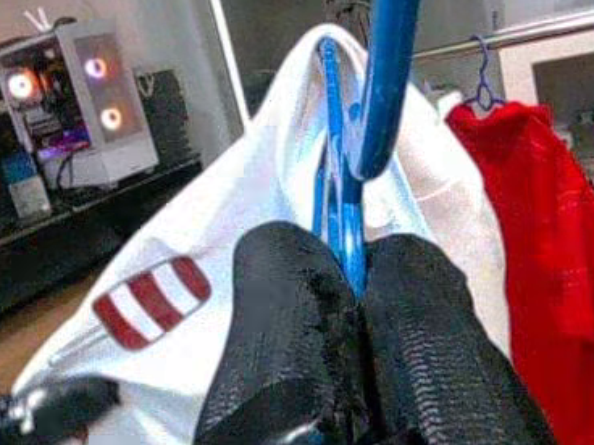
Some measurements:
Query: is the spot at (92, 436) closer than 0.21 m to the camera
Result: No.
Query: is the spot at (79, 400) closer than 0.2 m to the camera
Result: No.
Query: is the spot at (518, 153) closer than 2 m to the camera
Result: Yes.
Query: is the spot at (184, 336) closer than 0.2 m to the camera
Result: No.
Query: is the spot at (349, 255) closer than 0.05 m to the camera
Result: No.
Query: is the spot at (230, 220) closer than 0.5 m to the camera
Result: Yes.
